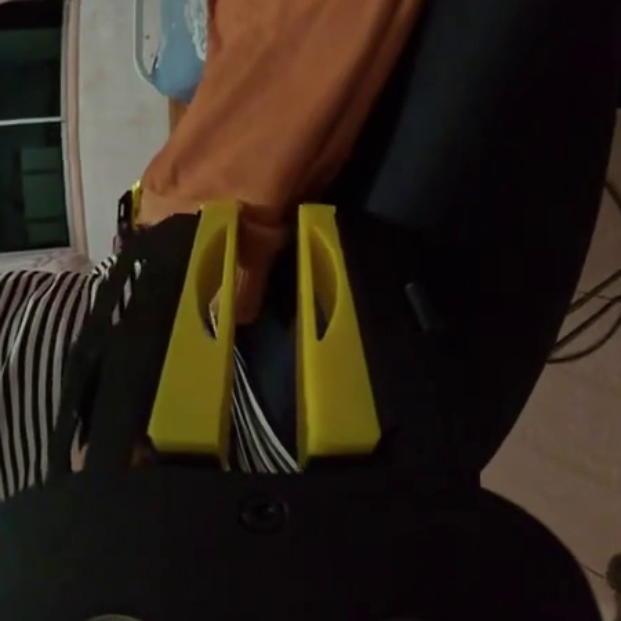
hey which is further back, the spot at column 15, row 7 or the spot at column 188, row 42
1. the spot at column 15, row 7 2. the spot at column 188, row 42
1
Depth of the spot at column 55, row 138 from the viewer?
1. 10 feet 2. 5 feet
1
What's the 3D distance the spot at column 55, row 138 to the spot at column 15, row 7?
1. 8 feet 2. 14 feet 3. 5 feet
3
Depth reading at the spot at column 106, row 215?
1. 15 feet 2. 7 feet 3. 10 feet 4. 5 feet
3
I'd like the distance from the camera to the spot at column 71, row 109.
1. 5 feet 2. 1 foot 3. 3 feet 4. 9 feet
4
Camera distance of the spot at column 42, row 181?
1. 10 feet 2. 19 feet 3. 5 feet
1
